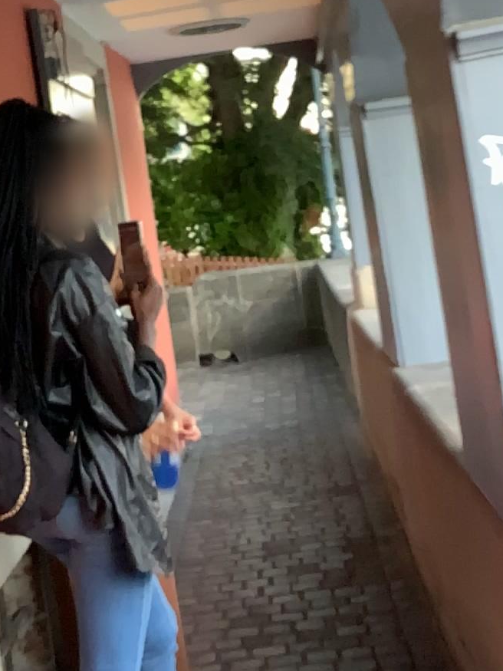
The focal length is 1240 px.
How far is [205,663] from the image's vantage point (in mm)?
3755

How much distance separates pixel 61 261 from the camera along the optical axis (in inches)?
88.2

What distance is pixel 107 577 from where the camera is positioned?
7.84 ft

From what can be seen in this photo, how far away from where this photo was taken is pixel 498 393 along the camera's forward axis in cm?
217

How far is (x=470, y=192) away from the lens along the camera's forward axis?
2101mm

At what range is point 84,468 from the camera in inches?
90.8

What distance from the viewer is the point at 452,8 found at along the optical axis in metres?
2.23

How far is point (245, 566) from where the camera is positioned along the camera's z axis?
4701 mm

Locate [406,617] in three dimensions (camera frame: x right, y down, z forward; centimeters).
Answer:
(49, 88, 397)

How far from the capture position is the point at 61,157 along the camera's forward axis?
2.42 m
